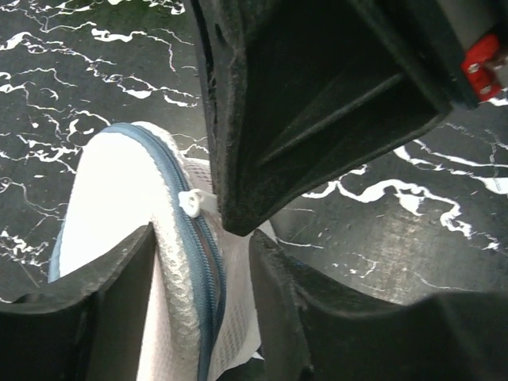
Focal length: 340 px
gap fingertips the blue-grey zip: 2.4 cm
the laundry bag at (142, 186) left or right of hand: Left
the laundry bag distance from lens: 15.4 cm
